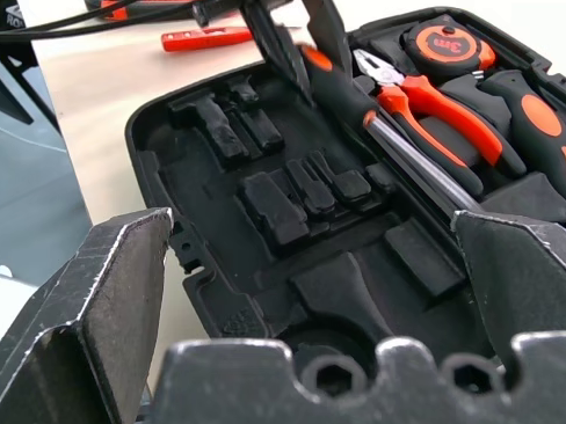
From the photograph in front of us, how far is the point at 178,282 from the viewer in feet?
0.85

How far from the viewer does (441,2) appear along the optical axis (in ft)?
1.41

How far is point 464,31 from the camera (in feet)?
1.14

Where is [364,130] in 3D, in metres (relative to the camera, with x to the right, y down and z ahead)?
(0.051, -0.051, 0.286)

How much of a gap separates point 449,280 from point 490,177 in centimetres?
8.1

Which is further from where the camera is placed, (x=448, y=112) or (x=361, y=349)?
(x=448, y=112)

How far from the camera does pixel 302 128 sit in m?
0.31

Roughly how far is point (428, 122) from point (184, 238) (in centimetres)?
17.5

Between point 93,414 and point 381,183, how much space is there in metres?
0.23

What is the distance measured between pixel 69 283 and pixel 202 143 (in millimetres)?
257

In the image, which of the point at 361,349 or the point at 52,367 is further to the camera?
the point at 361,349

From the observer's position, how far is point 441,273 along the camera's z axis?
24.0 centimetres

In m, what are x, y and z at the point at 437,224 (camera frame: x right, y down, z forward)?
(0.085, 0.006, 0.251)

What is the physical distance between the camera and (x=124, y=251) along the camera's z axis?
71 mm

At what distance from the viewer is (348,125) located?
292mm

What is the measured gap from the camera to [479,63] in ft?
1.08

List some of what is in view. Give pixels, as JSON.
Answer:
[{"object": "utility knife", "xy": [117, 14]}]

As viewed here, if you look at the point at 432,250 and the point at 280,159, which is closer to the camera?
the point at 432,250
